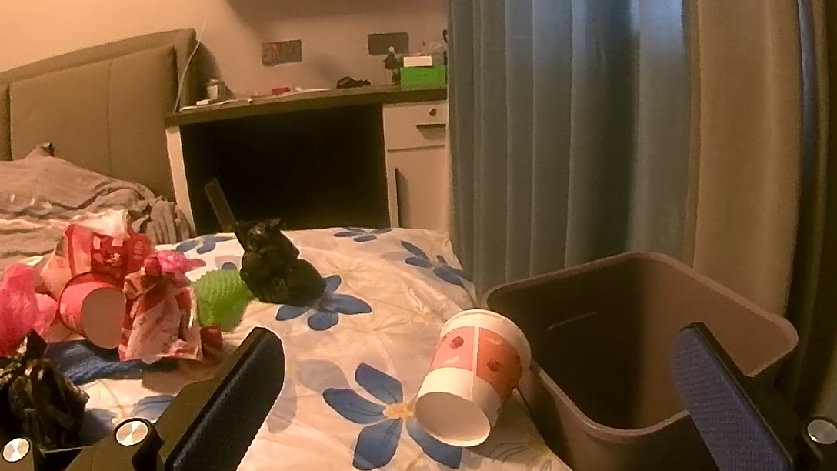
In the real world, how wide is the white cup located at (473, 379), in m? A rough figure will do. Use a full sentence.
The physical width of the white cup located at (473, 379) comes out to 0.06 metres.

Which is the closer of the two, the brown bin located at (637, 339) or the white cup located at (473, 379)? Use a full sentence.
Between the white cup located at (473, 379) and the brown bin located at (637, 339), the nearer to the camera turns out to be the white cup.

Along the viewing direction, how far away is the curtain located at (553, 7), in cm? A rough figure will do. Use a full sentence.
The curtain located at (553, 7) is at a depth of 80 centimetres.

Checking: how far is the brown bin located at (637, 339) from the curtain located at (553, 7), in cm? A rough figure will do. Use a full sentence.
The 3D distance between the brown bin located at (637, 339) and the curtain located at (553, 7) comes to 58 centimetres.

